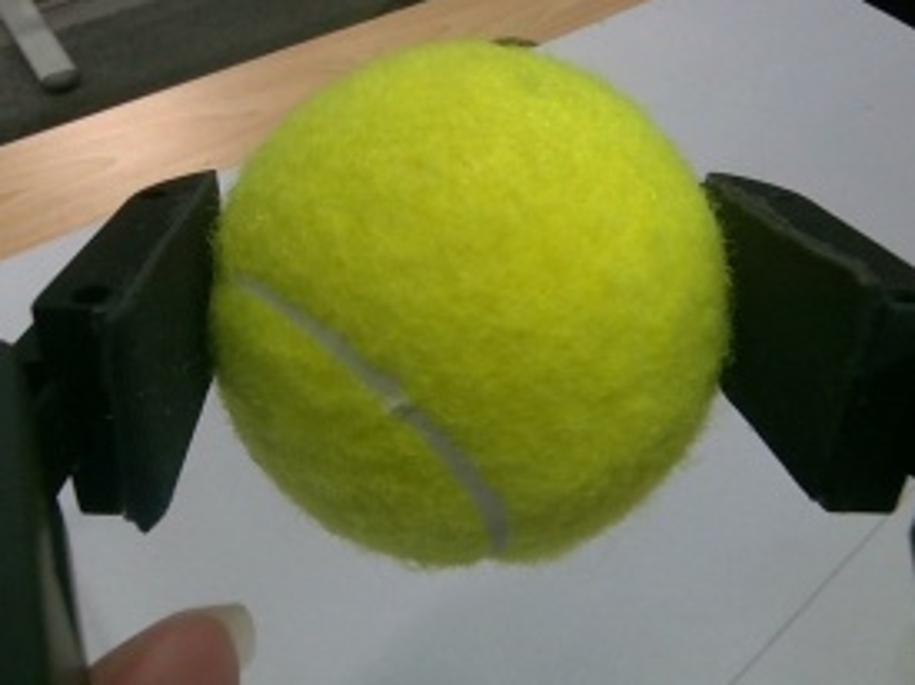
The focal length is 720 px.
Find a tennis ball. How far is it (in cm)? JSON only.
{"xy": [467, 294], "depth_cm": 8.0}
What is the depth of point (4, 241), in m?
0.351
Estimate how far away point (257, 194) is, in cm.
9.4
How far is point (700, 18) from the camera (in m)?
0.479
